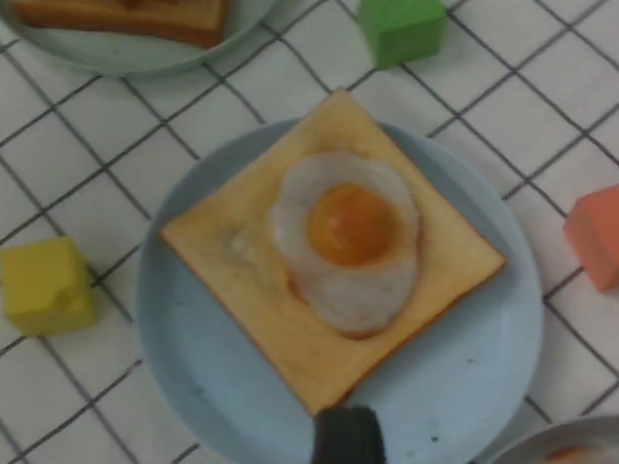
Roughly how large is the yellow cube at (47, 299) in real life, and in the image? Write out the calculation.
Real size ≈ 4.5 cm
Opposite edges: (36, 242), (54, 333)
Size in the image = √((54 − 36)² + (333 − 242)²) = 93 px
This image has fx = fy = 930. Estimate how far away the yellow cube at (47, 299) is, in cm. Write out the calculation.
Distance from the camera = focal length × real size ÷ size in the image = 930 × 4.5 ÷ 93 = 45.0 cm
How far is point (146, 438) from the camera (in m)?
0.43
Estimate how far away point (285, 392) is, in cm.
43.3
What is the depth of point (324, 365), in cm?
41.8
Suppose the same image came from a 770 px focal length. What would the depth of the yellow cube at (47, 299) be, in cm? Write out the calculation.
Distance from the camera = focal length × real size ÷ size in the image = 770 × 4.5 ÷ 93 = 37.3 cm
